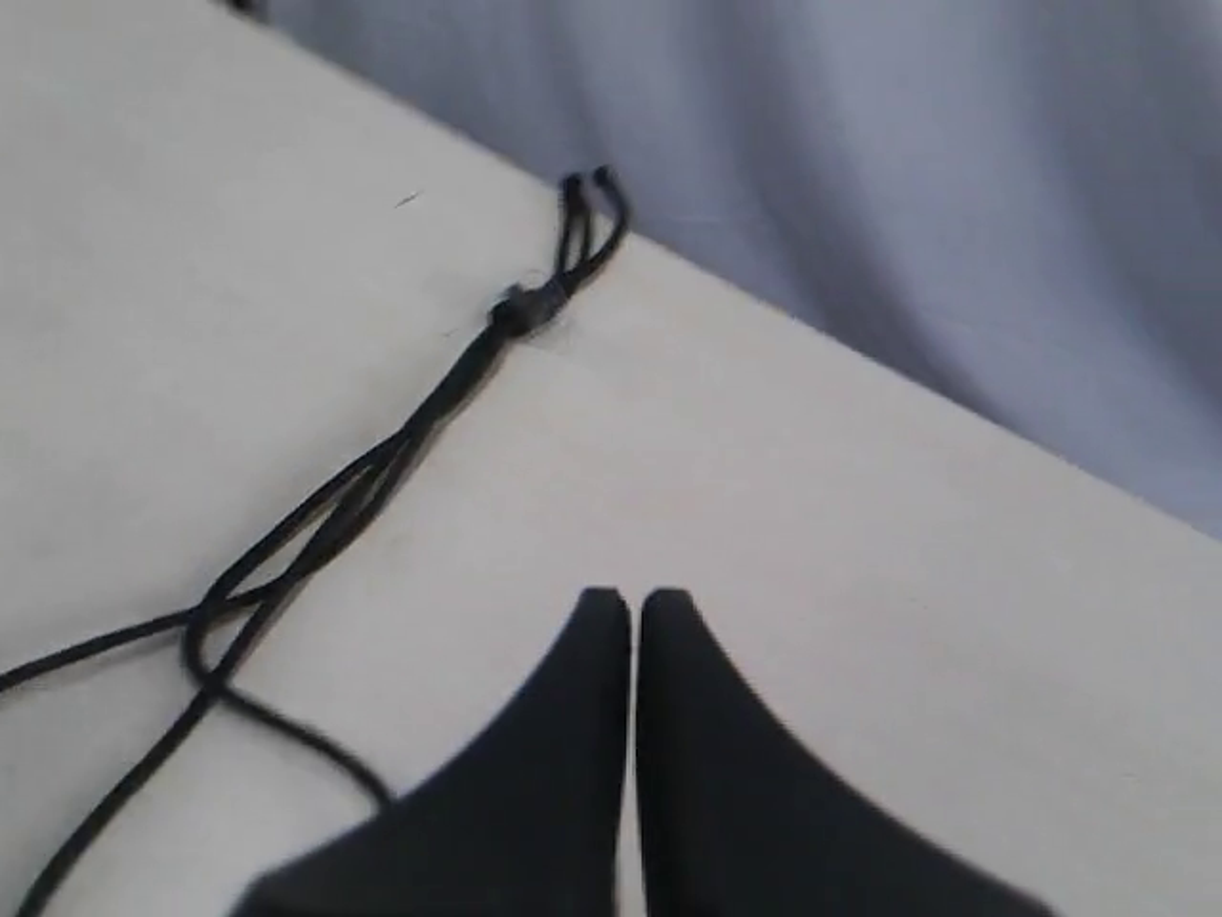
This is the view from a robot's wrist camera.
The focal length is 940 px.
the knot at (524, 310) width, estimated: 1.1 in
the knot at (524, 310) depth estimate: 21.4 in
